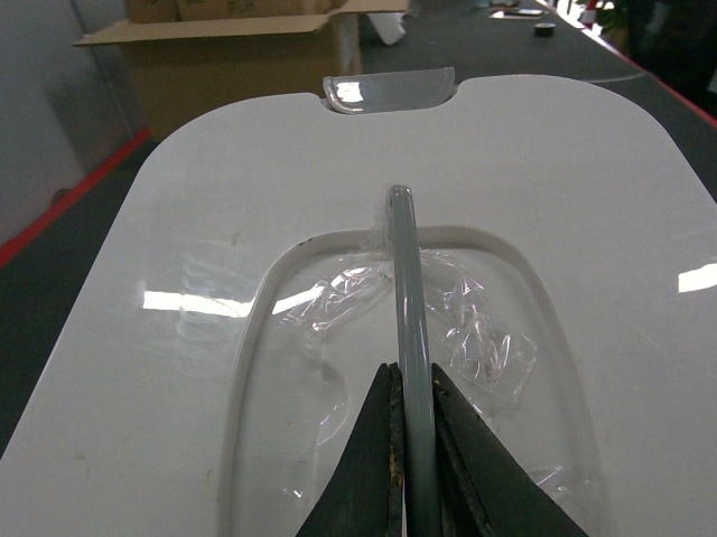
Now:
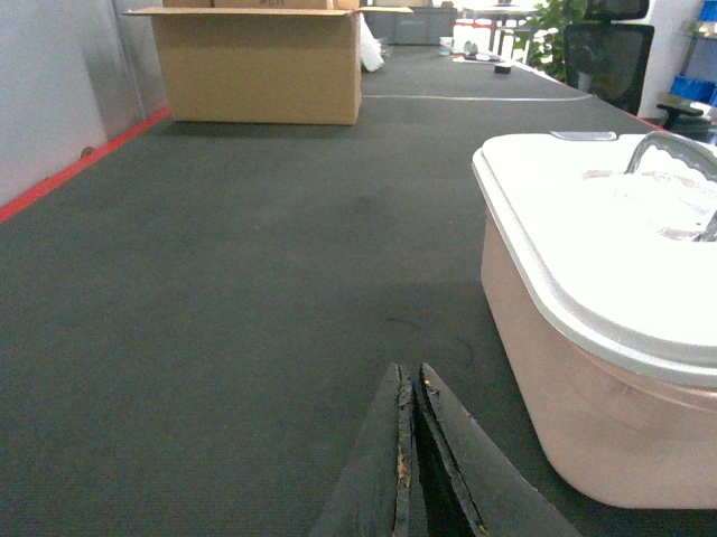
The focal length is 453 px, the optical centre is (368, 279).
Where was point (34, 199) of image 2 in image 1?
out of view
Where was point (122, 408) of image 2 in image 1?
out of view
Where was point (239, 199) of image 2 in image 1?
hidden
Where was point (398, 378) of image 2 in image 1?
on the gripper
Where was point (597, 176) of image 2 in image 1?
hidden
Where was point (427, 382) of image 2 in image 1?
on the gripper
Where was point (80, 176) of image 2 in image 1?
[41, 233]
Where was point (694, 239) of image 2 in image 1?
out of view
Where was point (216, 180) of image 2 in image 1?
hidden
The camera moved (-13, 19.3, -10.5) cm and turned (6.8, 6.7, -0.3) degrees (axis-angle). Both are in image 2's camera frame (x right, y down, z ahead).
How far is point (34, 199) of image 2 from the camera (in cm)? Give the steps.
Match in image 1: out of view, so can't triangulate
Depth by eye: about 73.0 cm
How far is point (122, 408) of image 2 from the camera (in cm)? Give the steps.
Match in image 1: out of view, so can't triangulate
Depth by eye: about 36.2 cm
